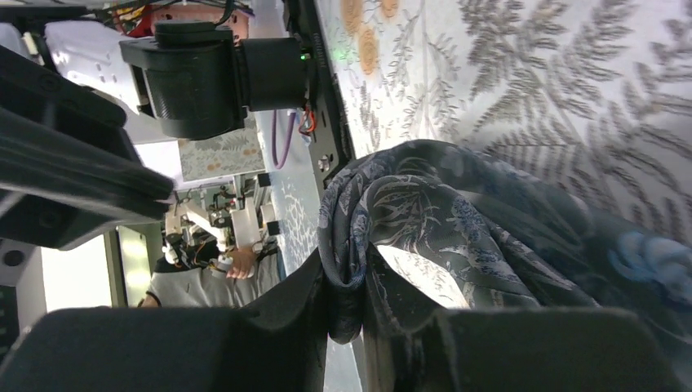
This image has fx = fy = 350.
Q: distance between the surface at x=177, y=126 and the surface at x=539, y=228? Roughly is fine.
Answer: 0.26 m
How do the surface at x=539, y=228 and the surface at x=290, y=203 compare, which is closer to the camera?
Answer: the surface at x=539, y=228
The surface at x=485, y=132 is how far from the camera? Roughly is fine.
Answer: 0.14 m
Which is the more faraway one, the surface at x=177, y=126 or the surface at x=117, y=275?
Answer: the surface at x=117, y=275
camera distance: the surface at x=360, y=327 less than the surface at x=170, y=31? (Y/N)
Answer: Y
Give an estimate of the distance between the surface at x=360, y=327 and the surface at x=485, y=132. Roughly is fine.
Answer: 0.09 m
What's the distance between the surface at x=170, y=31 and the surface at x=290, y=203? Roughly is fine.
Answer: 0.35 m
